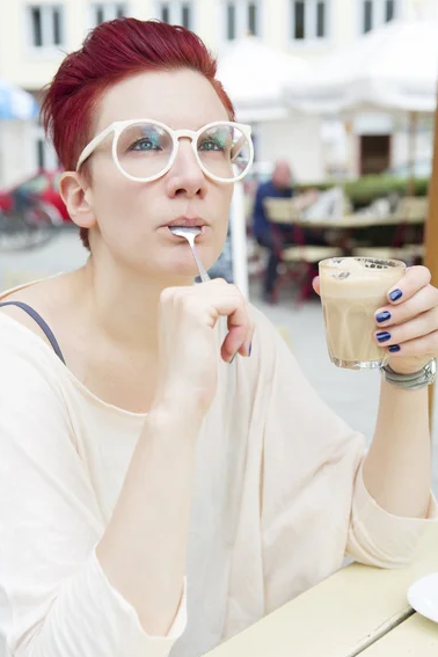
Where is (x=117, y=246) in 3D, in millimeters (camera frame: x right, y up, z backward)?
(-167, 135, -1280)

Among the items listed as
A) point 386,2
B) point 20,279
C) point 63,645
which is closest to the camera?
point 63,645

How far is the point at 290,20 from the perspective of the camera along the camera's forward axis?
24.0 m

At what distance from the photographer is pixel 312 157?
25.1 metres

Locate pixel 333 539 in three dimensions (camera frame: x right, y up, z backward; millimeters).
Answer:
(216, -399, -1477)

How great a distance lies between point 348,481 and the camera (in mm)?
1505

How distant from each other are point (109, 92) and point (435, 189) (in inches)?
56.1

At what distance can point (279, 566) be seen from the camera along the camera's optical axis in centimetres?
157

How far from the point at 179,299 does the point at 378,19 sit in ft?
83.2

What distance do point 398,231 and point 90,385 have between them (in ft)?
29.2

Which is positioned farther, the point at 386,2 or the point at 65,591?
the point at 386,2

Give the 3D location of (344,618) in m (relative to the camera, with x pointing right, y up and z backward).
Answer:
(0.20, -0.46, -1.24)

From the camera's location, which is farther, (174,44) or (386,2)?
(386,2)

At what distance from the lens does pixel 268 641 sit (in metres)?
1.17

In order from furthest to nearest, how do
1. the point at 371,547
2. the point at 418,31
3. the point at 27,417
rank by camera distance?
the point at 418,31
the point at 371,547
the point at 27,417

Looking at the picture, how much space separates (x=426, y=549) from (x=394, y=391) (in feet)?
1.10

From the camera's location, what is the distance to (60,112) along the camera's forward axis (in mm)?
1350

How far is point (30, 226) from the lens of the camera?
1477cm

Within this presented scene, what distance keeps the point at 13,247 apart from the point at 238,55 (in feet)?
22.3

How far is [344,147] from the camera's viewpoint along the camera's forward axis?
25.5m

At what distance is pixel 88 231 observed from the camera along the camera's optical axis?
1460mm

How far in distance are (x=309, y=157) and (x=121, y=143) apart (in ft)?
81.2

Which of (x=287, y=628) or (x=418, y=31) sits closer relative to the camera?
(x=287, y=628)
